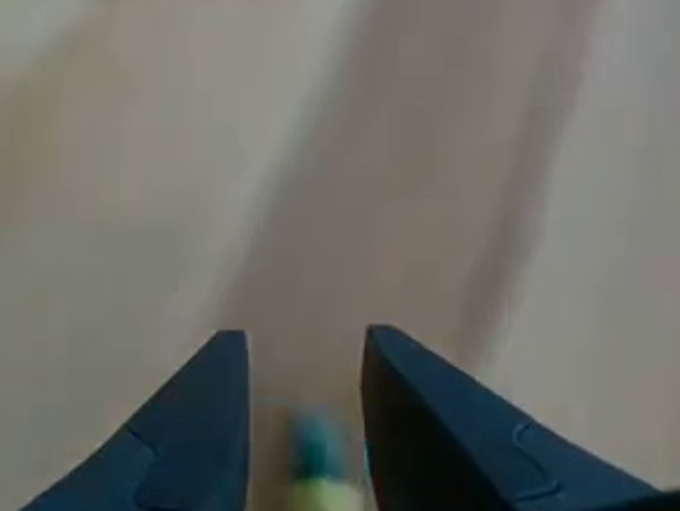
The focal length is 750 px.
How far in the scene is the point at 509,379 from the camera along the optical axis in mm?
131

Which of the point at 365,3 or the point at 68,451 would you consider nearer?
the point at 68,451

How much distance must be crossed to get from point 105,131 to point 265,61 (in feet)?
0.110

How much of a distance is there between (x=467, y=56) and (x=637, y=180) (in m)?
0.037

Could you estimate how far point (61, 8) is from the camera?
0.475 feet

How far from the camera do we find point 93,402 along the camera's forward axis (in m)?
0.125

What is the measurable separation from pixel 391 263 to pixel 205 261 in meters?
0.033

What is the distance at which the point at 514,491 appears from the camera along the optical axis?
0.064m

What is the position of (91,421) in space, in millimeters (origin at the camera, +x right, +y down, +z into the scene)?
(-42, 28, 124)

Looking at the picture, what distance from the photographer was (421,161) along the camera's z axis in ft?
0.460

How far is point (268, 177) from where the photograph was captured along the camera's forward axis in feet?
0.452

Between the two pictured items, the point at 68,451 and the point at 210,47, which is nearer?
the point at 68,451

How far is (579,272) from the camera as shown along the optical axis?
13.6cm

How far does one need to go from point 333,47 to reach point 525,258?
0.053 m

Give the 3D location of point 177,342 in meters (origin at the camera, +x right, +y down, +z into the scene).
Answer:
(-0.028, 0.015, 0.128)

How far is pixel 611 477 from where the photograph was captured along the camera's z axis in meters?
0.067

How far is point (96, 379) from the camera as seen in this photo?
0.126 metres

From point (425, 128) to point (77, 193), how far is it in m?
0.066

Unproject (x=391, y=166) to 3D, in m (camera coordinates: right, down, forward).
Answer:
(0.009, -0.016, 0.140)

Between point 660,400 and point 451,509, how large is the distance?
72 millimetres
